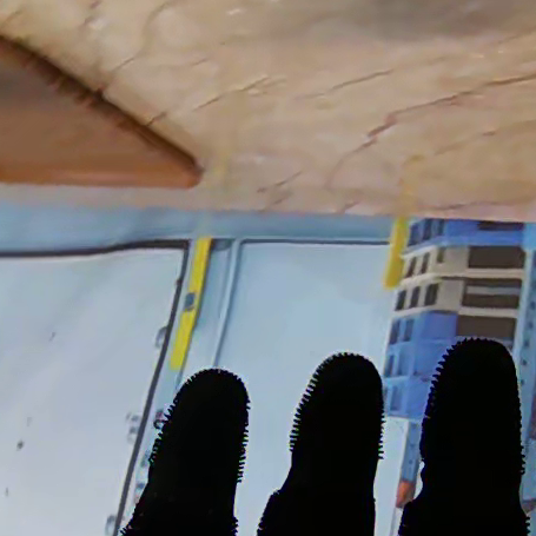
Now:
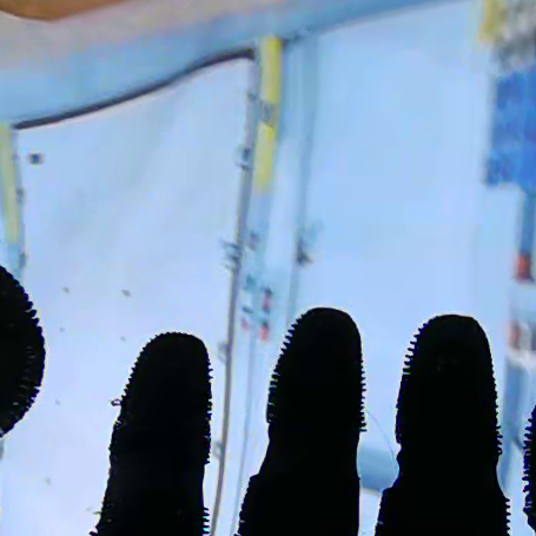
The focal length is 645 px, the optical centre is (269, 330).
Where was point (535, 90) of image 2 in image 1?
[425, 337]
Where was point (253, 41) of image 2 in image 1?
[188, 238]
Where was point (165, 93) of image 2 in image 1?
[95, 260]
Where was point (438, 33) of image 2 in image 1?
[350, 269]
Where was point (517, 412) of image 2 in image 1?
out of view
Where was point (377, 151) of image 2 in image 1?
[286, 358]
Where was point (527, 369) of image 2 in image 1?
out of view
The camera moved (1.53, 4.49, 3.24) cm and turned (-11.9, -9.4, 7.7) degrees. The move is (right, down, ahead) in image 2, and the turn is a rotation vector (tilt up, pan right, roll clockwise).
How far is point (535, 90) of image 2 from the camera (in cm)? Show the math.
Same point in image 1: (425, 337)
Lens distortion: small
Corrected for the turn = (425, 337) rotated by (11.9, 9.4, -7.7) degrees = (538, 167)
Disparity in y = 167 - 90 = 77 px
Pixels from centre = 167 - 330 = -163 px
Depth = (focal length · move down - pixels from centre · move ahead) / disparity = (645 · 4.49 - (-163) · 3.24) / 77 = (2896.05 - (-528.12)) / 77 = 3424.17 / 77 = 44.5 cm
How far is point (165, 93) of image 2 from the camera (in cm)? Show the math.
Same point in image 1: (95, 260)
Lens distortion: small
Corrected for the turn = (95, 260) rotated by (11.9, 9.4, -7.7) degrees = (183, 142)
Disparity in y = 142 - 93 = 49 px
Pixels from centre = 142 - 330 = -188 px
Depth = (focal length · move down - pixels from centre · move ahead) / disparity = (645 · 4.49 - (-188) · 3.24) / 49 = (2896.05 - (-609.12)) / 49 = 3505.17 / 49 = 71.5 cm
